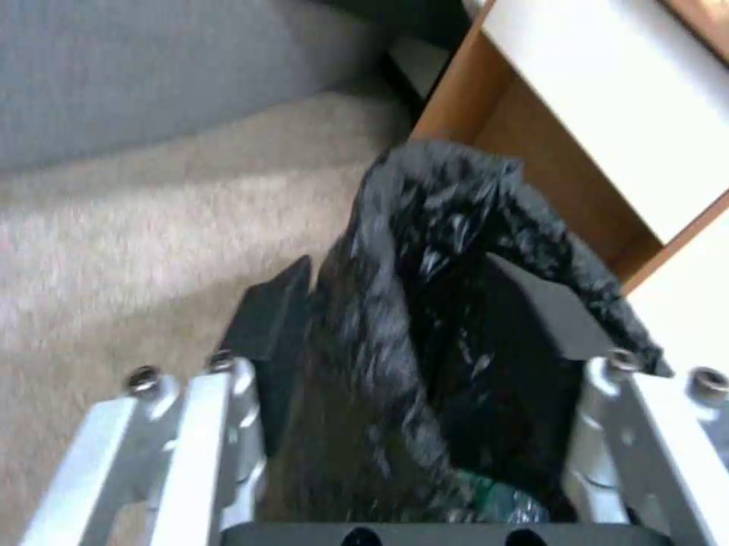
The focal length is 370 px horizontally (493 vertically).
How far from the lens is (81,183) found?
0.385 metres

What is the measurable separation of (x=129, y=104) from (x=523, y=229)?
40.9cm

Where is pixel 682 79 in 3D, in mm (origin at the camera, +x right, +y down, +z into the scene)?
(393, -183, 460)

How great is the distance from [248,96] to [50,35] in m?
0.281

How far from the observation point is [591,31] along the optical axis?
507 mm

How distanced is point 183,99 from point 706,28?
62.9cm

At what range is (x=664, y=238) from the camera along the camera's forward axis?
1.644 ft

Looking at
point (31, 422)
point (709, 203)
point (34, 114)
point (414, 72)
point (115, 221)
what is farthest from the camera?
point (414, 72)

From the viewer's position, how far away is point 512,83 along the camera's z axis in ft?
2.798

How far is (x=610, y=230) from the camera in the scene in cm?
78.3

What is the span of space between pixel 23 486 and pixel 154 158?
0.298 meters

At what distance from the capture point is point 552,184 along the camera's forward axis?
2.764 ft

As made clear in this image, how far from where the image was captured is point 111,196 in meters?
0.397

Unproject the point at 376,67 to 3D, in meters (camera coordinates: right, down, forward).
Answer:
(0.026, -0.426, 1.014)

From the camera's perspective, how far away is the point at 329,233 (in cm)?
57.3

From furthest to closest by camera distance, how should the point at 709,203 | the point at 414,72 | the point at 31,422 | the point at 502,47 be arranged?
1. the point at 414,72
2. the point at 502,47
3. the point at 709,203
4. the point at 31,422

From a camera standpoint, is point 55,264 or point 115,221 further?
point 115,221

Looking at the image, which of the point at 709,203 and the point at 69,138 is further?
the point at 709,203

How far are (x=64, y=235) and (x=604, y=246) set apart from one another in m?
0.914

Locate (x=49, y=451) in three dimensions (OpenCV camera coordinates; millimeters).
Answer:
(-230, 96, 268)

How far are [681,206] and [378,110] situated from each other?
0.619m

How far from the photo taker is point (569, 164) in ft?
2.666

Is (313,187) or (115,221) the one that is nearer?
(115,221)
